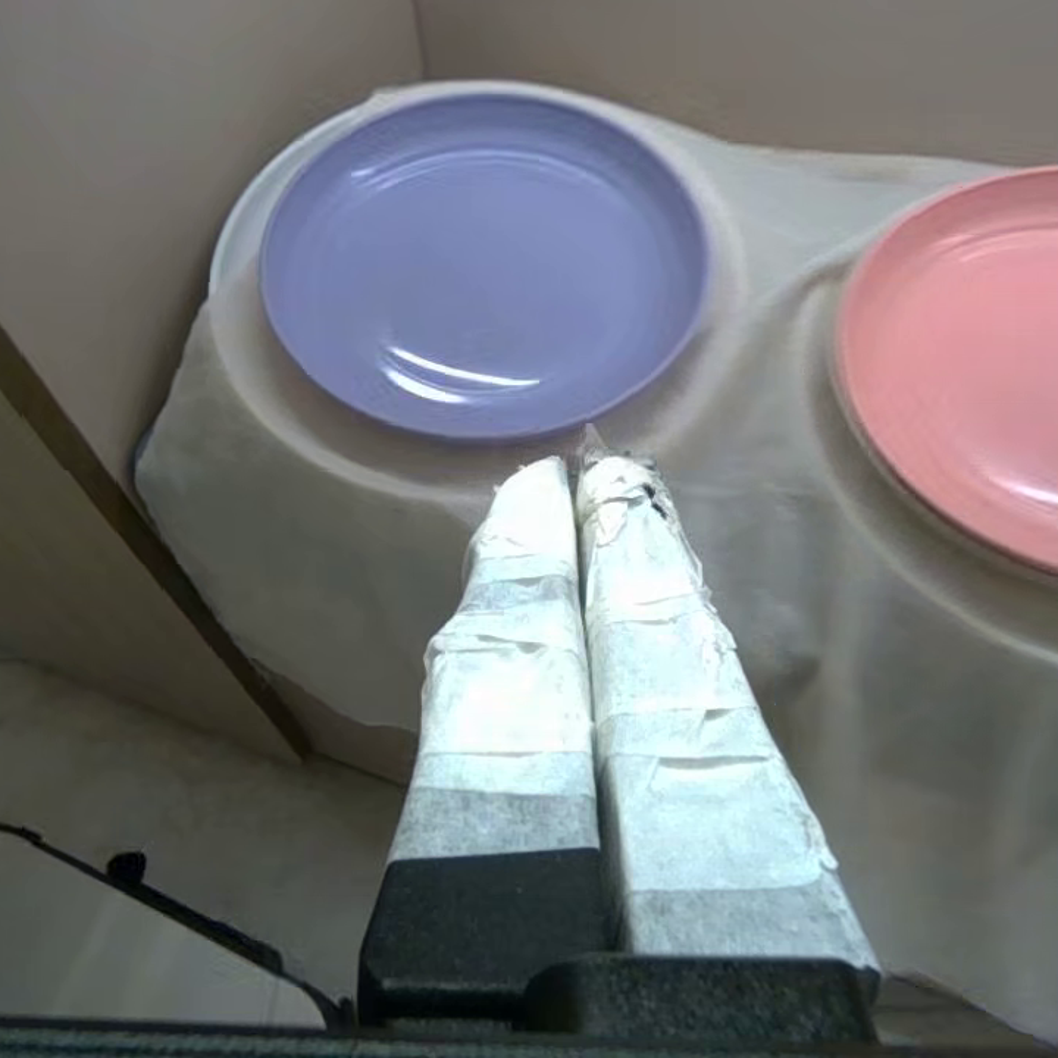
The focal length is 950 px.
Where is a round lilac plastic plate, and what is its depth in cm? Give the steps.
Position in the image: (485, 260)
Edge pixels: (265, 314), (703, 208)
Span in the image = √((703 − 265)² + (314 − 208)²) = 451 px
Actual span ≈ 20.2 cm
Distance = focal length × actual span ÷ span in the image = 950 × 20.2 ÷ 451 = 42.5 cm
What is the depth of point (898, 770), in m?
0.38
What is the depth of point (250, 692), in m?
0.63
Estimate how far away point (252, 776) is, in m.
0.85
